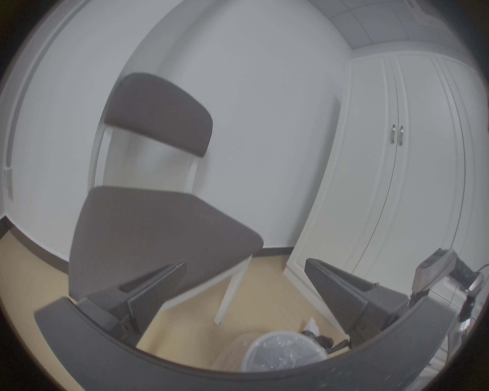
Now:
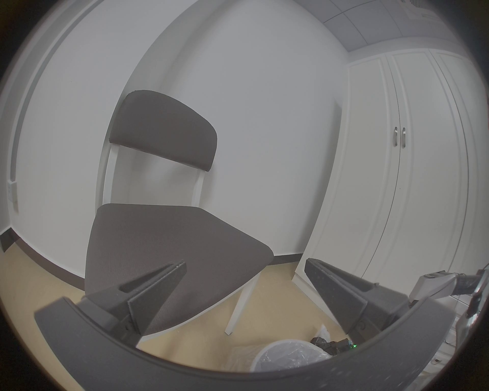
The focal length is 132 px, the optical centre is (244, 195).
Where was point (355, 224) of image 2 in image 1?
[348, 220]
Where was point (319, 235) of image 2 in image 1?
[311, 228]
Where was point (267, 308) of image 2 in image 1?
[256, 299]
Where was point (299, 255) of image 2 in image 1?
[291, 248]
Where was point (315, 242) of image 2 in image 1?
[307, 235]
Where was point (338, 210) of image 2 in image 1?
[332, 204]
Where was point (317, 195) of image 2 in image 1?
[312, 190]
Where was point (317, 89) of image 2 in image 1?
[318, 83]
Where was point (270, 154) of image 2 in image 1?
[266, 144]
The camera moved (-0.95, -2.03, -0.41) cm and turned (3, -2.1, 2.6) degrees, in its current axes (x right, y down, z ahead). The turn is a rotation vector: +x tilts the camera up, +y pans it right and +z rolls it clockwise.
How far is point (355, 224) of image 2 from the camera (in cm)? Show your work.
In image 1: (348, 220)
Lens distortion: too large to triangulate
Depth ≈ 55.5 cm
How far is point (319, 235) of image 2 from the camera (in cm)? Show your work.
In image 1: (311, 228)
Lens distortion: too large to triangulate
Depth ≈ 73.9 cm
